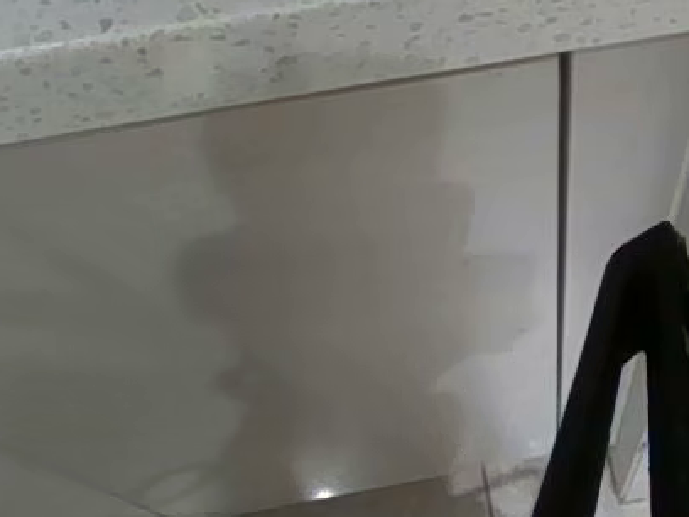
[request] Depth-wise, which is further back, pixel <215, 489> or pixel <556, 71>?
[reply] Pixel <215, 489>.
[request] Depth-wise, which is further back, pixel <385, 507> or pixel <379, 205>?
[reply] Pixel <385, 507>.
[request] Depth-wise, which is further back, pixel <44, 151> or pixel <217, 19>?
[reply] Pixel <44, 151>.
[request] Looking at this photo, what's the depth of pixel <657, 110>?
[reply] About 40.6 cm.
